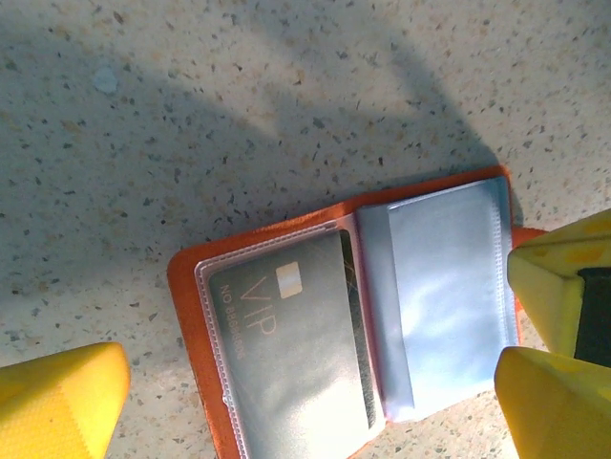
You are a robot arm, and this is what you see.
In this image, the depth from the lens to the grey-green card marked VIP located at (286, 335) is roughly thirteen centimetres.
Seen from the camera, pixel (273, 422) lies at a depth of thirteen centimetres.
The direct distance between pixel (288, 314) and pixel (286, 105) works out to seven centimetres.
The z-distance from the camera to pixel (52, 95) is twelve centimetres.
